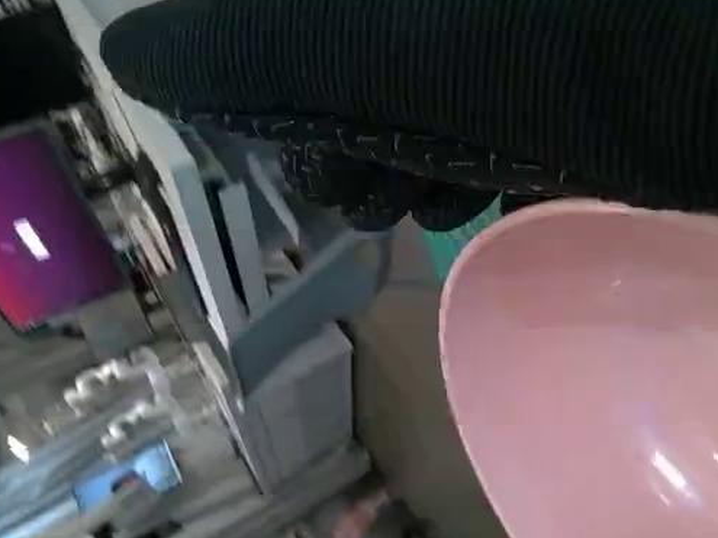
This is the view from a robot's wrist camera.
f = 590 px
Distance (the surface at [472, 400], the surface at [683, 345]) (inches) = 2.5
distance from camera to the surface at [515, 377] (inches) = 7.1
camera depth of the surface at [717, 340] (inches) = 5.7
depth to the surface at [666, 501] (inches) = 6.8
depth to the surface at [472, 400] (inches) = 7.3
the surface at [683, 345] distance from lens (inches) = 6.0
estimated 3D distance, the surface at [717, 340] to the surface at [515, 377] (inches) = 2.2
